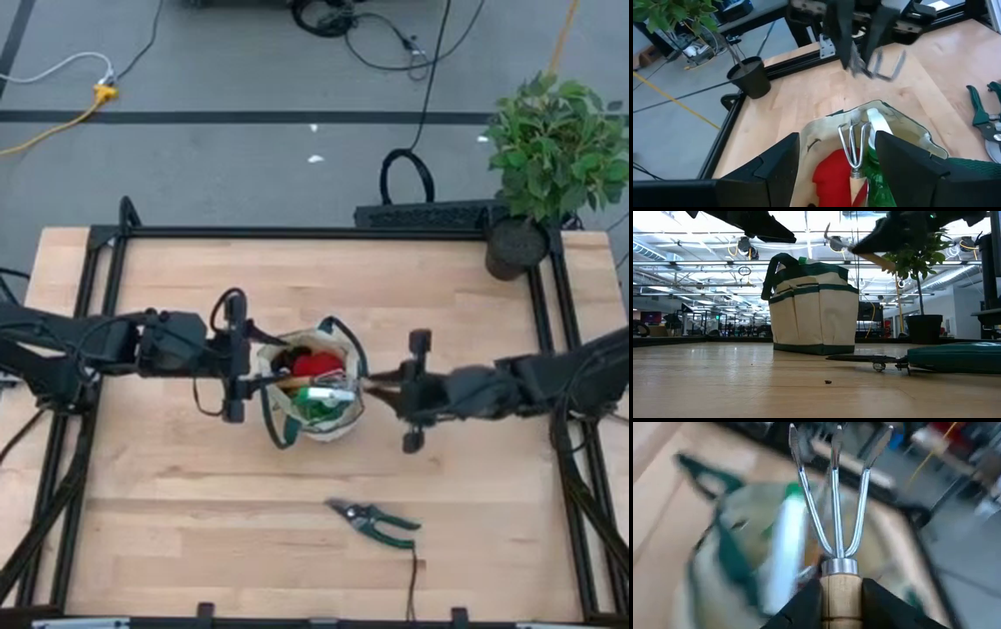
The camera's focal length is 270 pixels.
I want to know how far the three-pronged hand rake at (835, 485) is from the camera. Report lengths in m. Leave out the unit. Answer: 0.12
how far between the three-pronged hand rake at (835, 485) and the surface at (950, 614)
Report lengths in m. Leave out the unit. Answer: 0.46
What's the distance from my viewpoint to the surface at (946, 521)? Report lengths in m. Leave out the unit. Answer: 3.37
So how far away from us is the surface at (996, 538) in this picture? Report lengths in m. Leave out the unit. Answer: 3.97
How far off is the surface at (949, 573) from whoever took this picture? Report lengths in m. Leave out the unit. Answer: 2.44
